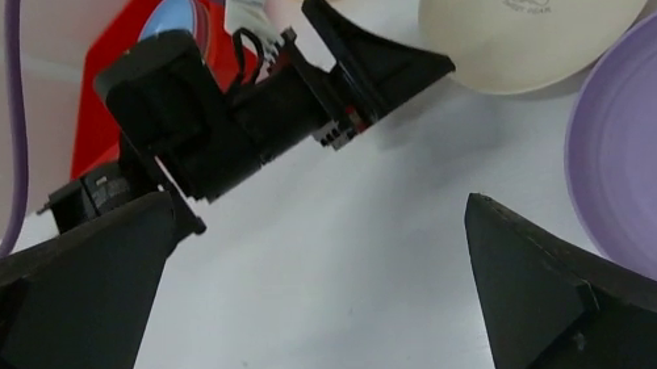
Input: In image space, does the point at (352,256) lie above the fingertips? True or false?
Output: False.
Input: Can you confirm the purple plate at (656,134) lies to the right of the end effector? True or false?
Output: true
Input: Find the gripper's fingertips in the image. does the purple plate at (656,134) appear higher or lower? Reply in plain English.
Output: The purple plate at (656,134) is higher in the image.
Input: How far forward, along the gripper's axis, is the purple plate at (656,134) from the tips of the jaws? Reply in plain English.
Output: The forward offset of the purple plate at (656,134) from the gripper's fingertips along the tool axis is 13.4 cm.
